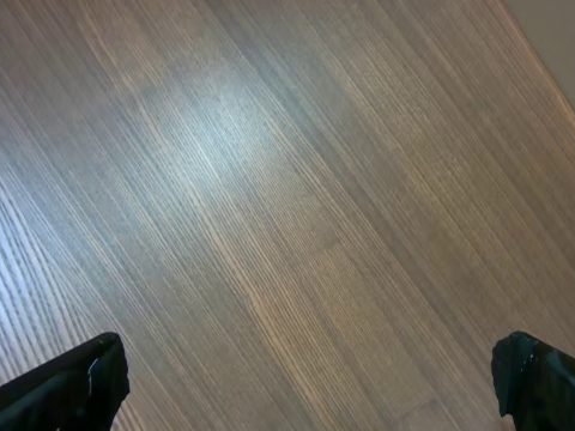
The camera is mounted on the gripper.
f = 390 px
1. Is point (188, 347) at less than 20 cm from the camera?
no
